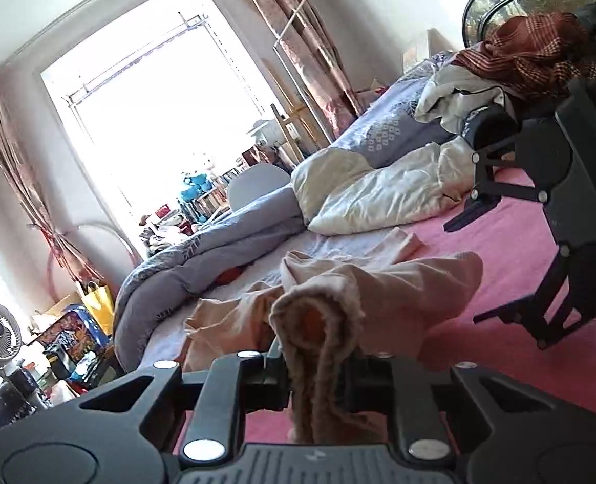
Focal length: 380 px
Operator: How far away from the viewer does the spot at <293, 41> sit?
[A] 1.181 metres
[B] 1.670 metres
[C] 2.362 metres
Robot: C
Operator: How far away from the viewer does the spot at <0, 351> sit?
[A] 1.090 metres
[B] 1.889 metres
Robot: A
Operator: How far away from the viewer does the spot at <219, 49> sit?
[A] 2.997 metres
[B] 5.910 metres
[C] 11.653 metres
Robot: A
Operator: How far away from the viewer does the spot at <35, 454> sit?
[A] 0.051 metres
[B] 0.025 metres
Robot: A
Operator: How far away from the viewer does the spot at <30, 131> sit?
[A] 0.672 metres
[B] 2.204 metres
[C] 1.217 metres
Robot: B
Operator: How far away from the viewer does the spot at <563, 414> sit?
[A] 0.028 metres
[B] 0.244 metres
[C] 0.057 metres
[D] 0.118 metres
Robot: C
